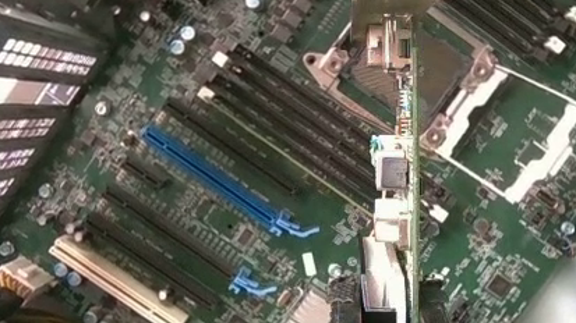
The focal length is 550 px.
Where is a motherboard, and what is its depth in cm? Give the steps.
Position in the image: (197, 209)
Edges: (121, 9), (533, 294)
Size in pixels = sqrt((533 - 121)**2 + (294 - 9)**2) = 501 px
Real size ~ 29.2 cm
Depth = focal length * real size / size in pixels = 550 * 29.2 / 501 = 32.1 cm
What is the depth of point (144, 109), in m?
0.316
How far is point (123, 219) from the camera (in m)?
0.318
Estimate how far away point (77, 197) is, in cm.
31.8
